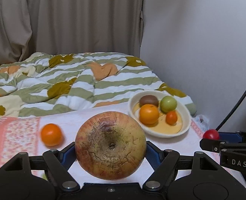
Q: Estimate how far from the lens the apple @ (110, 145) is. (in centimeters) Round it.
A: 12 centimeters
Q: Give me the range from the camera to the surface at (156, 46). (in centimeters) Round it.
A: 120 centimeters
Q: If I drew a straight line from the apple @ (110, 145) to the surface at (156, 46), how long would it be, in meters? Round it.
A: 1.25 meters
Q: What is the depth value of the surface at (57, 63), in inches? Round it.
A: 41 inches
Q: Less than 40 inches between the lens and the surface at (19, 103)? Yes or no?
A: yes
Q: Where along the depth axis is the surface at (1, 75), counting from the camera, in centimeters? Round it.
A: 72 centimeters
